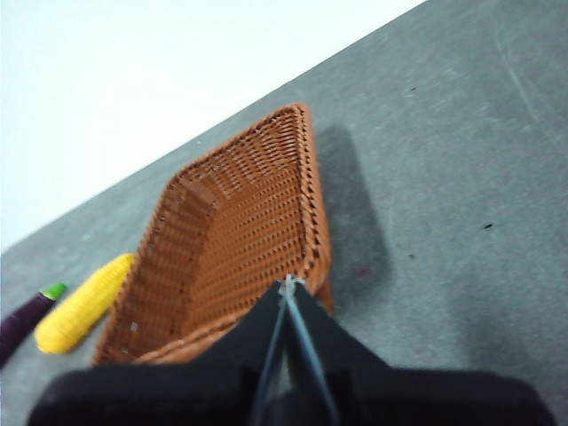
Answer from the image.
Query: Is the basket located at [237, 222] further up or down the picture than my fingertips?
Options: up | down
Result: up
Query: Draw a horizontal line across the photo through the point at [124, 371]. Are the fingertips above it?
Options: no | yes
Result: yes
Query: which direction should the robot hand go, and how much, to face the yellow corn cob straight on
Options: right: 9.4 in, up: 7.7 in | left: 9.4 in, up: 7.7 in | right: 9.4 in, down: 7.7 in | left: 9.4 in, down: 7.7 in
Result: left: 9.4 in, down: 7.7 in
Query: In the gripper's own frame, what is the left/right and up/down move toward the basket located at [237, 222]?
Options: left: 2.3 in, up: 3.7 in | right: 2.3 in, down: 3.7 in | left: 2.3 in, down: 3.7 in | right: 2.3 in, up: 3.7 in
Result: left: 2.3 in, down: 3.7 in
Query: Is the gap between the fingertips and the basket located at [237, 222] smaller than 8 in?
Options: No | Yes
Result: No
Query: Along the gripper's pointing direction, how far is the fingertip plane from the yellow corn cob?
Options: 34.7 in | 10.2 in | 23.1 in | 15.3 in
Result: 10.2 in
